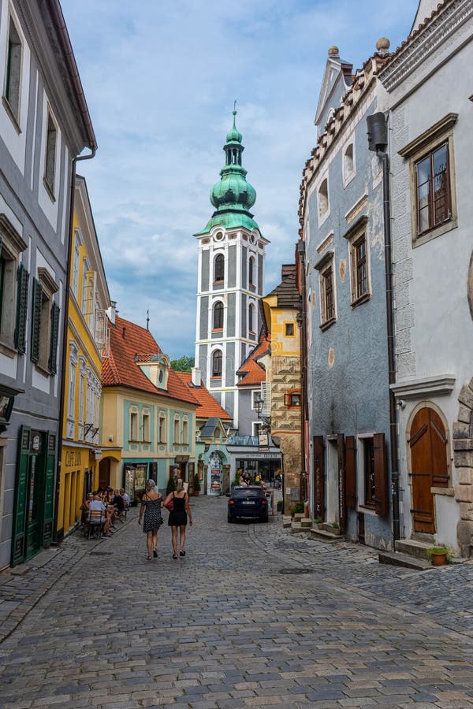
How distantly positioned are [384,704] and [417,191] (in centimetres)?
1088

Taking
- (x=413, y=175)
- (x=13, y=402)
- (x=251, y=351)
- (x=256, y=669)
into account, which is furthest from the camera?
(x=251, y=351)

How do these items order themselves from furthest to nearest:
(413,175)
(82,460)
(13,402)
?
(82,460)
(413,175)
(13,402)

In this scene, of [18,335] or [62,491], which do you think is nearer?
[18,335]

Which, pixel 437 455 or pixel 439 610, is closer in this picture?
pixel 439 610

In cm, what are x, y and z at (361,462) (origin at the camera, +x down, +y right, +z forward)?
(253, 292, 1661)

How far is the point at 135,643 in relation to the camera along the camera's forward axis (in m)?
7.25

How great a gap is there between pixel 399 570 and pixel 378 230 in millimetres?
7200

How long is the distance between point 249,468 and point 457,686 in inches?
2164

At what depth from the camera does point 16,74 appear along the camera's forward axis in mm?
11984

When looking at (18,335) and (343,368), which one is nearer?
(18,335)

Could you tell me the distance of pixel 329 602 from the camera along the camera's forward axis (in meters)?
9.70

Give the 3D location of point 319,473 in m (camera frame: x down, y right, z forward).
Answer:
(3.40, 2.37, 20.27)

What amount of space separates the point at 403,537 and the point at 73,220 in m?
11.7

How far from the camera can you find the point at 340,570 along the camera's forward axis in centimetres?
1313

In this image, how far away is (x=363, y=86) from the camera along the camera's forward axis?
16.5 meters

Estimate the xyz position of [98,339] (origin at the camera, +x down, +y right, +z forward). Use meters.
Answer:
(-0.58, -5.52, 28.41)

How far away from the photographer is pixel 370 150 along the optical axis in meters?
15.5

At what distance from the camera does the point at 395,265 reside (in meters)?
14.7

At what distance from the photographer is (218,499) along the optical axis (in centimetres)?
4731

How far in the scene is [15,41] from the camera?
1195cm

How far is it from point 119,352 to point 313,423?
20905mm

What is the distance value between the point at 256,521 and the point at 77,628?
1958cm
